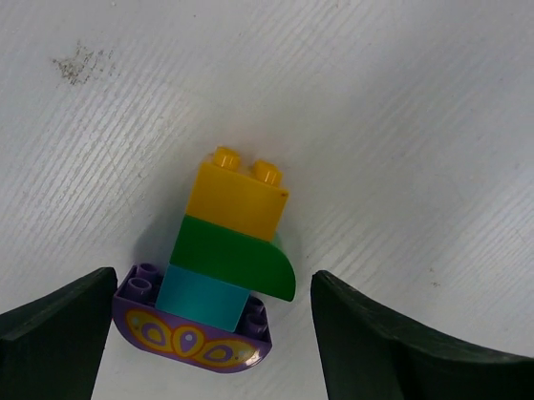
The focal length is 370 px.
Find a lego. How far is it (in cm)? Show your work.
Location: (238, 198)
Edge pixels: (197, 178), (283, 207)
Apparent size = sqrt((283 - 197)^2 + (207 - 178)^2) = 91 px
True size ≈ 3.0 cm
Depth = focal length * true size / apparent size = 370 * 3.0 / 91 = 12.2 cm
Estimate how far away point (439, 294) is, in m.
0.169
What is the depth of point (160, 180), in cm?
15.5
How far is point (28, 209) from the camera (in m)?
0.159
